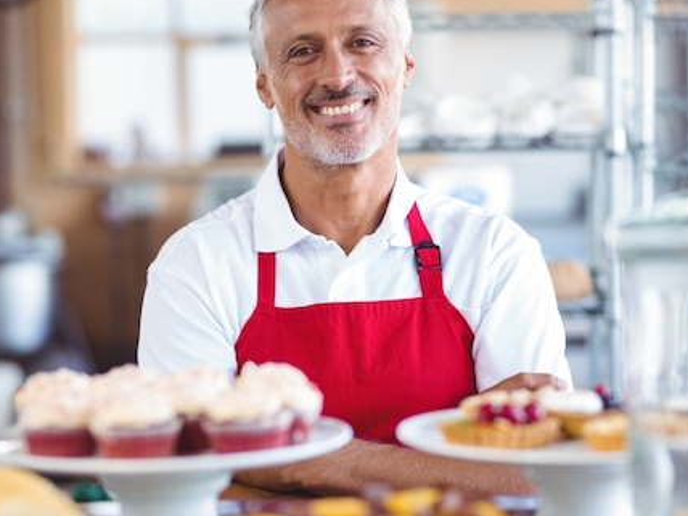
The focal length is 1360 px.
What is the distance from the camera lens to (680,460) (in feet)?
3.56

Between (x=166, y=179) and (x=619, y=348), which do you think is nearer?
(x=619, y=348)

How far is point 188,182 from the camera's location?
346 inches

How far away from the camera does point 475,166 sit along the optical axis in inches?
263

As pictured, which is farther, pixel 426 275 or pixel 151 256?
pixel 151 256

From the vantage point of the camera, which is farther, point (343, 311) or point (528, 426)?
point (343, 311)

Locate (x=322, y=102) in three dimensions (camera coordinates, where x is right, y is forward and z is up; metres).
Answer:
(-0.03, 2.00, 0.23)

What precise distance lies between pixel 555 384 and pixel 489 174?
3.26 m

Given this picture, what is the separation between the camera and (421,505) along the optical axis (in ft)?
3.56

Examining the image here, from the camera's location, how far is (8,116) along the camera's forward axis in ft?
29.1

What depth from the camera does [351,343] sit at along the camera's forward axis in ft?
6.02

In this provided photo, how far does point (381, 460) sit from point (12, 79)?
7.77m

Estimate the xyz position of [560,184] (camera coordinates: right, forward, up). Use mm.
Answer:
(1345, 8454, 460)

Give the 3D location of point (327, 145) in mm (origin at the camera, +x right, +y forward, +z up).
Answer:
(-25, 2029, 168)

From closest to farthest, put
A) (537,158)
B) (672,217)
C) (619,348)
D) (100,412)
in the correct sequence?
(672,217), (100,412), (619,348), (537,158)

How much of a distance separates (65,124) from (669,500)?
812 cm

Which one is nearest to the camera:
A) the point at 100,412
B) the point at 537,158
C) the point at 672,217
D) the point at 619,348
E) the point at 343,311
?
the point at 672,217

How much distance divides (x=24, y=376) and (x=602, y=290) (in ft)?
12.9

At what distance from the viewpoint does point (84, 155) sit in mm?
8996

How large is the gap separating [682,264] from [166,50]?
8316mm

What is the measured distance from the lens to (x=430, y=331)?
188 centimetres

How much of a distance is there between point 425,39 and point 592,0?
4.53 metres

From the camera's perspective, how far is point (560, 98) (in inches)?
142
